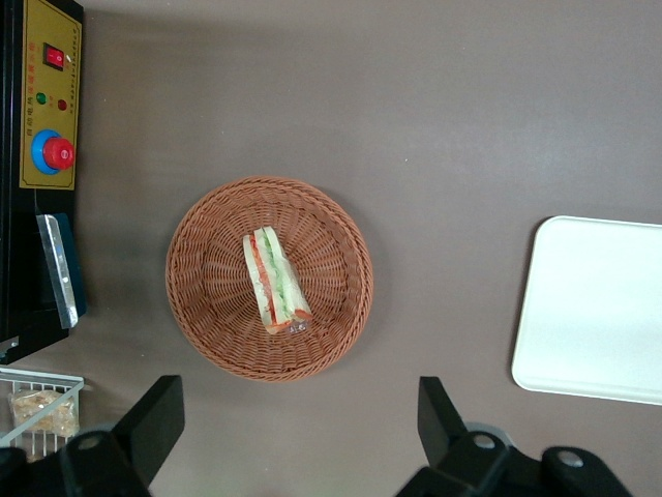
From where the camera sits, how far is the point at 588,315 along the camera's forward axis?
583mm

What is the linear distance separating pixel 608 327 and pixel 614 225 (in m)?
0.15

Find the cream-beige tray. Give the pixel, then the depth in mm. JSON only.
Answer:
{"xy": [600, 312], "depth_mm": 581}

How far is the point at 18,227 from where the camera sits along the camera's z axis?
484 millimetres

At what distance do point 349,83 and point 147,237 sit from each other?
378 mm

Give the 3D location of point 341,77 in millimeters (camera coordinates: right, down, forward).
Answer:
(11, -245, 556)

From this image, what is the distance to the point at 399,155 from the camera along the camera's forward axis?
1.863 feet

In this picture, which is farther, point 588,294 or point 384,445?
point 384,445

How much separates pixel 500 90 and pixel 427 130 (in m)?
0.11

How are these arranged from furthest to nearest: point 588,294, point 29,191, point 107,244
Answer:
1. point 107,244
2. point 588,294
3. point 29,191

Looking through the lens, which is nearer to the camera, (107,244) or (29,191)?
(29,191)

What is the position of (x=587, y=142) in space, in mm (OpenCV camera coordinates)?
(347, -153, 547)

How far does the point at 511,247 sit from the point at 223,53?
19.47 inches

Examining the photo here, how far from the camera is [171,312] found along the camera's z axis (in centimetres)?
63.2

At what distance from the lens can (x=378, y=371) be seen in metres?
0.62

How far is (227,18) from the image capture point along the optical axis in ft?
1.82

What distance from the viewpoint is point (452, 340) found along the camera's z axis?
60.7 cm

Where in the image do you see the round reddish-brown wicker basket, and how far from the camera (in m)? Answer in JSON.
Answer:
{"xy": [208, 300], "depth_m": 0.609}

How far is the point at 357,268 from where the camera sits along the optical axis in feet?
1.82

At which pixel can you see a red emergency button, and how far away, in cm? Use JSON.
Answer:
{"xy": [60, 153], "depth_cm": 52.8}

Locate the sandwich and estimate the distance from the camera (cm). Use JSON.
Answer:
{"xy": [276, 283], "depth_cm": 51.3}
